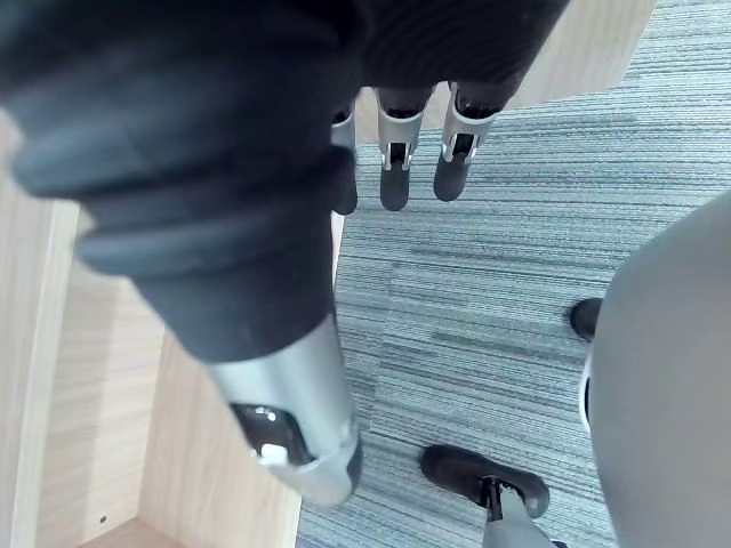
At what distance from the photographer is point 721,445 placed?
4.49 inches

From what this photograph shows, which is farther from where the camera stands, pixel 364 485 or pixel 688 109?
pixel 364 485

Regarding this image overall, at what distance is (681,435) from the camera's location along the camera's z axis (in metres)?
0.13

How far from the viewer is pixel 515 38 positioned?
0.06m

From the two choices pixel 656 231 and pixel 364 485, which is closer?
pixel 656 231

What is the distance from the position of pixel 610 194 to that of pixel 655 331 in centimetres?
48.3

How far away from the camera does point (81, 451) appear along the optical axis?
618mm

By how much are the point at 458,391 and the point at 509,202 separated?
1.066 feet

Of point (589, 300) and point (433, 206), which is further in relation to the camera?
point (433, 206)

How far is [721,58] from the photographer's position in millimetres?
471

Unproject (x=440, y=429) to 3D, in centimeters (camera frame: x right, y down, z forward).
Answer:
(14.5, 24.4, 58.9)

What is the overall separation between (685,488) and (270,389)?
0.542 ft

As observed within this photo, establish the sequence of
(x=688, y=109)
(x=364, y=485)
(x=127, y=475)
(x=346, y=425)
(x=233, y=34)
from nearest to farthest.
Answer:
(x=233, y=34)
(x=346, y=425)
(x=688, y=109)
(x=364, y=485)
(x=127, y=475)

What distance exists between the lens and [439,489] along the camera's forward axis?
58.1 cm

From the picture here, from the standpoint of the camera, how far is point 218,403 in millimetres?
672

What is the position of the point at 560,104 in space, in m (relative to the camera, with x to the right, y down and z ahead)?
(0.327, -0.291, 0.552)

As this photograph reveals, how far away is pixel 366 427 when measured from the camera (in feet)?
2.10

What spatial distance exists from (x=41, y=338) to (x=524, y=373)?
1.933ft

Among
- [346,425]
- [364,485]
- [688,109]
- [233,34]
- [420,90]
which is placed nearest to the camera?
[233,34]

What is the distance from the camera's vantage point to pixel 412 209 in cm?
63.7

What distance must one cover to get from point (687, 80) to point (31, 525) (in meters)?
0.92

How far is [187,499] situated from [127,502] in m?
0.14

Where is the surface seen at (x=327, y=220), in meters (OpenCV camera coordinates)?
(-0.004, -0.010, 0.054)
